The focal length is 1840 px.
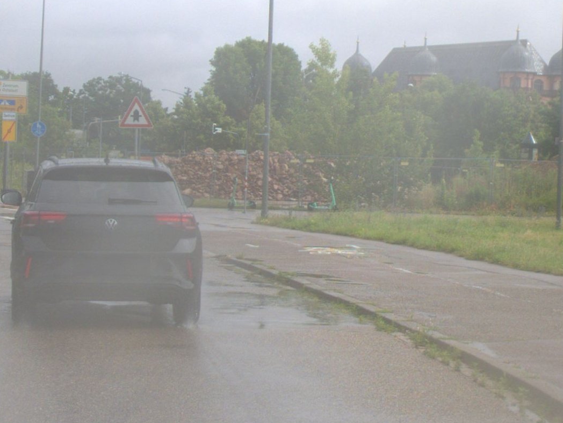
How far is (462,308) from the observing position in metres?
19.8

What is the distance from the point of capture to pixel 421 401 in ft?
40.5

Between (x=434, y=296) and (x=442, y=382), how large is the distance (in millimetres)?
8065

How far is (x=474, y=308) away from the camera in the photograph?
65.1 ft

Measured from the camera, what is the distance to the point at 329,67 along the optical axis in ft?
228

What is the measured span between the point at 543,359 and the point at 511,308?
207 inches

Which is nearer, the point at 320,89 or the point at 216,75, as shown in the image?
the point at 216,75

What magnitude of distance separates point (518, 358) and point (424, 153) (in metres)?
54.5

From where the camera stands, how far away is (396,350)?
15809mm

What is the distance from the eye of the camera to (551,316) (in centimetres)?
1921

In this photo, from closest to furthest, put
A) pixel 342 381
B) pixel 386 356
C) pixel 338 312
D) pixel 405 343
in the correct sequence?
pixel 342 381 → pixel 386 356 → pixel 405 343 → pixel 338 312

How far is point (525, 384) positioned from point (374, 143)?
56.1 meters

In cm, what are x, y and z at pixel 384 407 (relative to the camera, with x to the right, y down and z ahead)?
(68, 127, 1206)

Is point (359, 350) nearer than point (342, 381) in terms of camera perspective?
No

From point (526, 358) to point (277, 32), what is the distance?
2910cm

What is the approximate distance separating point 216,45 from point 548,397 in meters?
31.5

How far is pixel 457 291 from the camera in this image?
22.4 metres

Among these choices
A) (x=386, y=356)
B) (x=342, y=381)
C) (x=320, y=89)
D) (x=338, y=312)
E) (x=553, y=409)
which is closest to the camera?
(x=553, y=409)

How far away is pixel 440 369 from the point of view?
14375mm

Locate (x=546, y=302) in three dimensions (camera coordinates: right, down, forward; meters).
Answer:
(2.95, 1.01, 20.68)

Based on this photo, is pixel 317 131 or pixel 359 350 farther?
pixel 317 131

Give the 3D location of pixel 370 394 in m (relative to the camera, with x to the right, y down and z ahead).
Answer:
(0.61, 1.24, 12.66)

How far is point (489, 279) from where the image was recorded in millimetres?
24697
